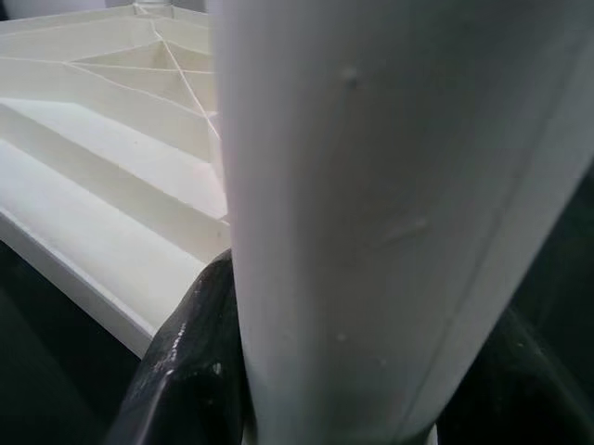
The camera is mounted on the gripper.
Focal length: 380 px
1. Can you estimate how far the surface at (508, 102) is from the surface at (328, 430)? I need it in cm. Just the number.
5.4
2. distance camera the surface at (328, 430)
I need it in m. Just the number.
0.059
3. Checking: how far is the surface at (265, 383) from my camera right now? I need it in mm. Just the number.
60
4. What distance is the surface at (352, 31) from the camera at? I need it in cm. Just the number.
4.1
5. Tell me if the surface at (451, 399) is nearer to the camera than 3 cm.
no
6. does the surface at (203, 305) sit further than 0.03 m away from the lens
yes
